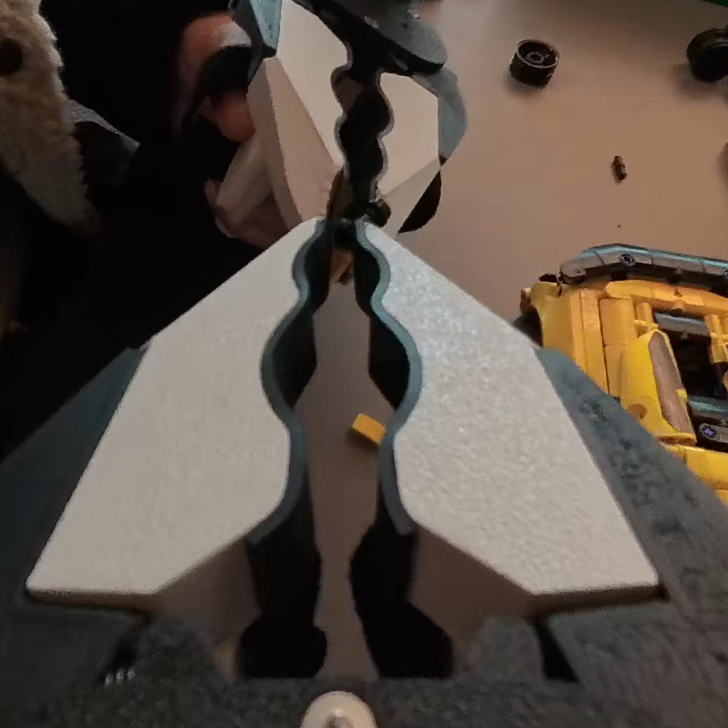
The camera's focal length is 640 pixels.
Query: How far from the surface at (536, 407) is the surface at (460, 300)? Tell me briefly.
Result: Approximately 27 millimeters.
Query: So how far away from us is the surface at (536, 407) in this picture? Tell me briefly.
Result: Its depth is about 87 millimeters.
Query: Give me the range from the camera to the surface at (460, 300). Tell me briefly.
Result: The depth is 107 millimeters.
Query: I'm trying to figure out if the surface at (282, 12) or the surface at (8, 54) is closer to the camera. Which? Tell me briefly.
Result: the surface at (282, 12)
